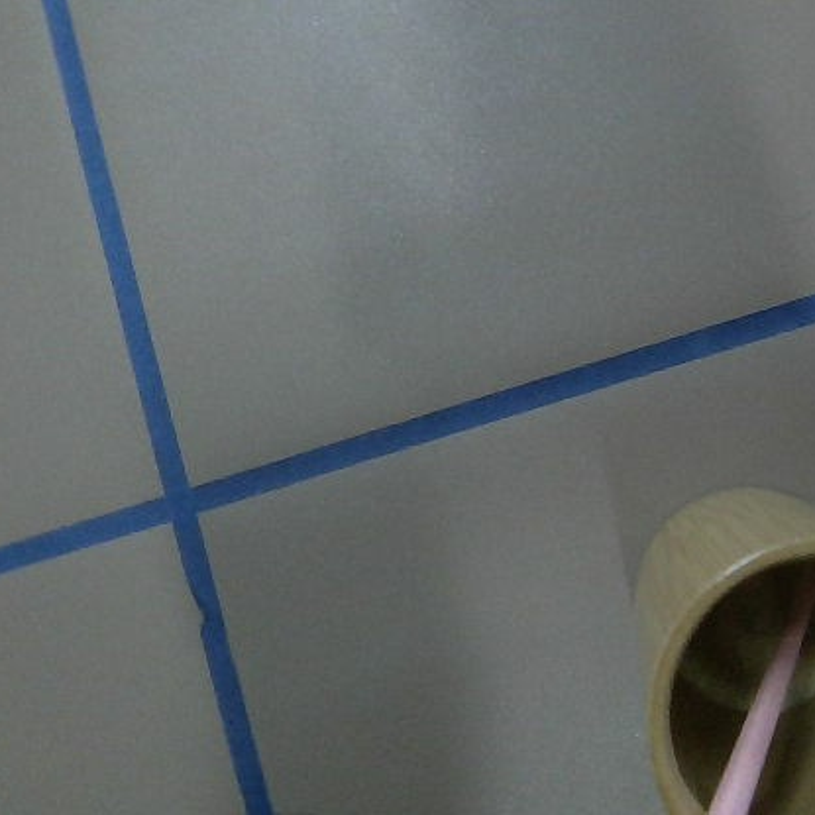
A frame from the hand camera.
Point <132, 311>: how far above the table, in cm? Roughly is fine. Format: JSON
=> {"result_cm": 0}
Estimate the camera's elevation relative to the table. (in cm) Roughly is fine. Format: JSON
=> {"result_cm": 33}
